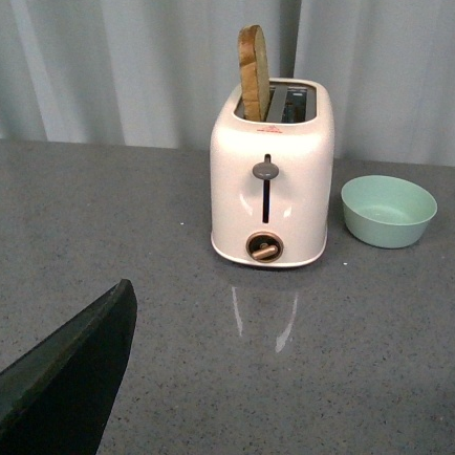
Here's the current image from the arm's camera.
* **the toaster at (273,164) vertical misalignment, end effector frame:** down by 9 cm
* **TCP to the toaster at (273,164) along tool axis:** 28 cm
